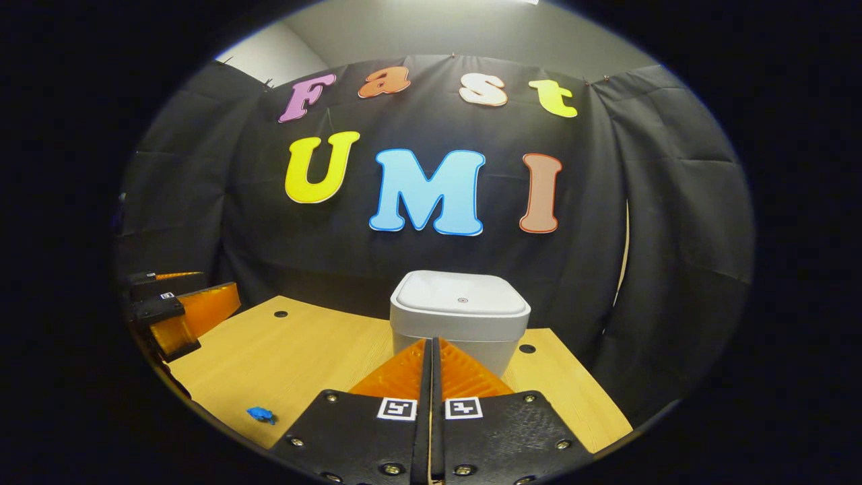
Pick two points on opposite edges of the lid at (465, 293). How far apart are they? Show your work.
Actual span ≈ 19.4 cm
Edges: (398, 288), (522, 298)
Span in the image = √((522 - 398)² + (298 - 288)²) = 124 px
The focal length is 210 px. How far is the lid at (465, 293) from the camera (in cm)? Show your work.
Distance from the camera = focal length × actual span / span in the image = 210 × 19.4 / 124 = 32.9 cm
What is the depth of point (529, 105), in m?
0.58
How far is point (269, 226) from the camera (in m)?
0.66
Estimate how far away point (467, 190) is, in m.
0.61
